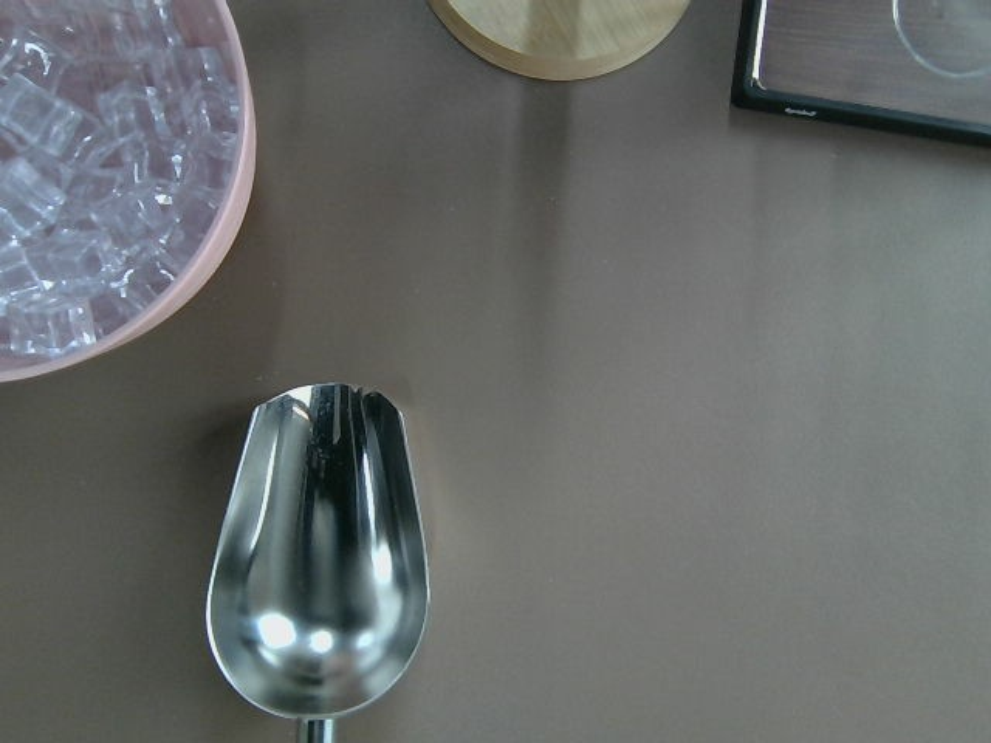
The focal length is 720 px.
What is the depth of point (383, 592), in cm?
32.7
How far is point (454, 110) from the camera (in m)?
0.36
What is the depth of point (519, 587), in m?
0.36
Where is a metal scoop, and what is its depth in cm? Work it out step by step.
Position in the image: (318, 599)
Endpoints: (219, 543), (427, 584)
Size in the image = √((427 - 219)² + (584 - 543)²) = 212 px
True size ≈ 9.5 cm
Distance = focal length × true size / size in the image = 720 × 9.5 / 212 = 32.3 cm
